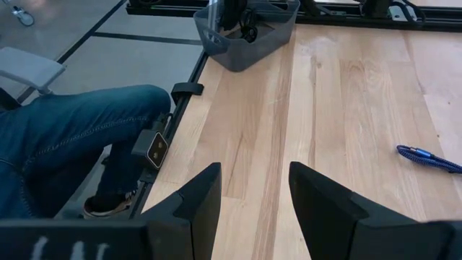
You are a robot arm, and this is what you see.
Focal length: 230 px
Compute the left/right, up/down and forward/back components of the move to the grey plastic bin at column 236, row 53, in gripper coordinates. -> 0.2cm to the left, 3.8cm up, 37.6cm forward
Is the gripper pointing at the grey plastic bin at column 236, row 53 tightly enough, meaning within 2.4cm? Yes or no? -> no
